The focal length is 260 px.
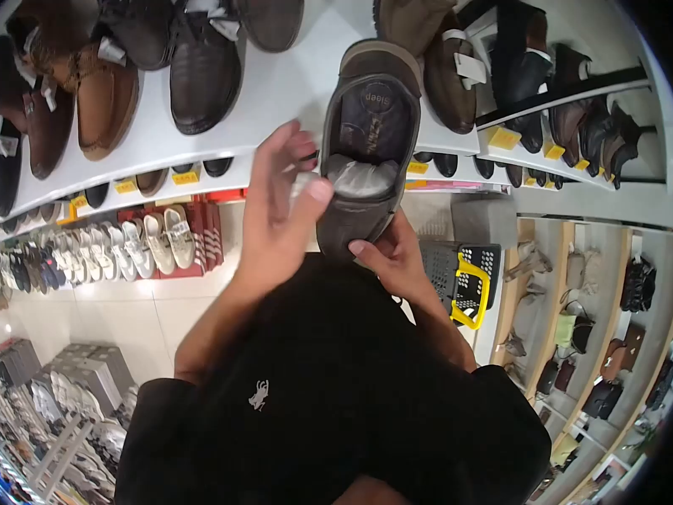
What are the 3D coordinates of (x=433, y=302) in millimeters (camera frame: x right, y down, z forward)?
(139, 71, 345)

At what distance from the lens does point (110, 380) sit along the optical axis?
1.003m

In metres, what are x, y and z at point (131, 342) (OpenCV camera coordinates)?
(-1.385, 0.636, 1.265)

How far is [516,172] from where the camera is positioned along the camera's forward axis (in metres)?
0.874

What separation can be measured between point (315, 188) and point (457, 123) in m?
0.301

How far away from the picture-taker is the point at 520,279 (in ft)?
4.952

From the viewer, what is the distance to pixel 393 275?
1.017 feet

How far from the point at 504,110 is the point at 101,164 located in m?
0.658

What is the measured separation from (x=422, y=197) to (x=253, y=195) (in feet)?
5.017

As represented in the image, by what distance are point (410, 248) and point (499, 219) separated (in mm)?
1386

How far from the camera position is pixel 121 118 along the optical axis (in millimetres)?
225

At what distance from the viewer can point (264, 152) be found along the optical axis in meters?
0.209

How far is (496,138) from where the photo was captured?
0.378m

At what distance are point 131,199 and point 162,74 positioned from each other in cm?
50.5

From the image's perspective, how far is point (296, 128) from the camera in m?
0.218

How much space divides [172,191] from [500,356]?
2292 mm

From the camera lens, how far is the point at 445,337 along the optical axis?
36.5 centimetres

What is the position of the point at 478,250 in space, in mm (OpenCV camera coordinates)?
(858, -11, 1384)
